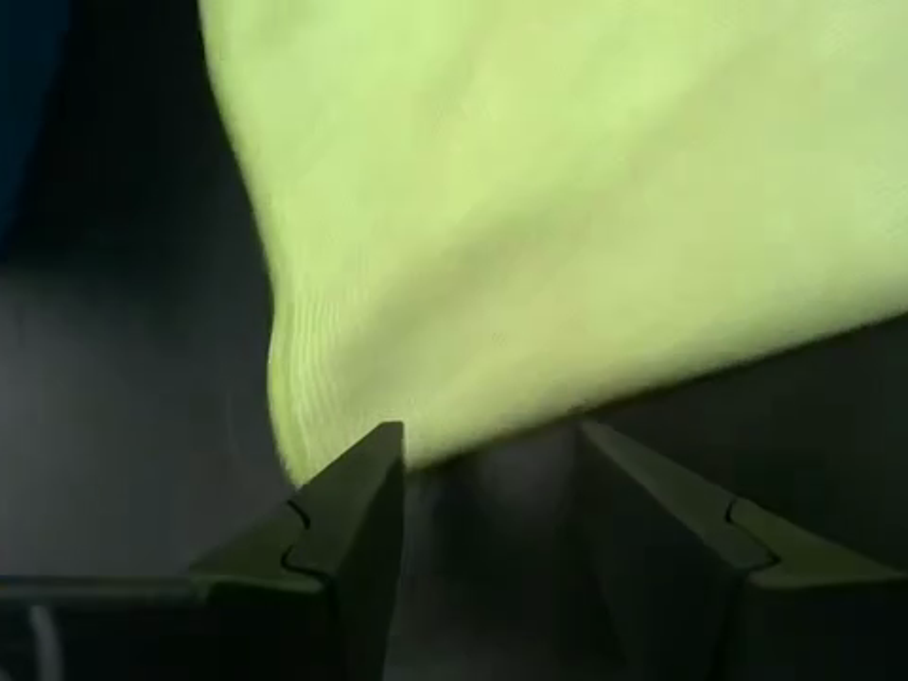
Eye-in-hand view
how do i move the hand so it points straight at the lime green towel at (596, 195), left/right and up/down 2.3 centimetres right, 4.2 centimetres up
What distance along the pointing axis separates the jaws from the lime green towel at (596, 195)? approximately 3.3 centimetres
